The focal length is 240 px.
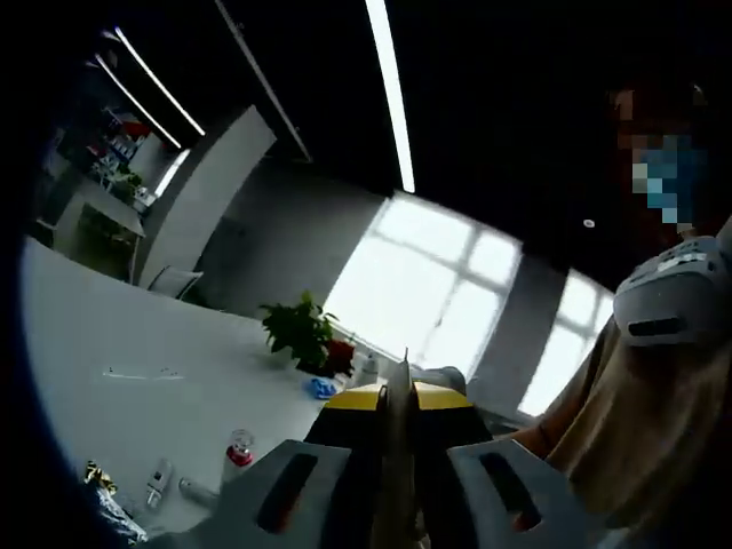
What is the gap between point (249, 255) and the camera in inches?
106.75

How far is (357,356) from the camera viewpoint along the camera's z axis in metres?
1.745

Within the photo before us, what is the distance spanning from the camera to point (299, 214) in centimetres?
281.3

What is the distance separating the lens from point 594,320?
83.05 inches

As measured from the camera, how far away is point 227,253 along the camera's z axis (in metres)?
2.751

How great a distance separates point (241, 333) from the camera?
3.661 feet

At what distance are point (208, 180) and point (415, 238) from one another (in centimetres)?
243.8

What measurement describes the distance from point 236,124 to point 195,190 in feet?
2.735

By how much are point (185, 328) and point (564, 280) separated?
324.6 cm

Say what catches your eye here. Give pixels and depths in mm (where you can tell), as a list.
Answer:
- plant (303, 333): 1035 mm
- white table (137, 342)
- red-capped jar (240, 447): 249 mm
- tube (157, 482)

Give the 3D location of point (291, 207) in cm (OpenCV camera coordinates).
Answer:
(-128.1, -94.9, 285.1)

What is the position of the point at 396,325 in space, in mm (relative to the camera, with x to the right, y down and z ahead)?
(64, 452, 2437)

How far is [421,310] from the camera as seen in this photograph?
2.450 m

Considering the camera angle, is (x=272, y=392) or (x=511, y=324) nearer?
(x=272, y=392)

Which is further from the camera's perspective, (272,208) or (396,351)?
(272,208)

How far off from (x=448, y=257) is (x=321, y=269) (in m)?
1.396

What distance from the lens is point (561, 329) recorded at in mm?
2149

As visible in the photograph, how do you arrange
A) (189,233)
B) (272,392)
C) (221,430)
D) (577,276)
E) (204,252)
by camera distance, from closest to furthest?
(221,430), (272,392), (189,233), (577,276), (204,252)
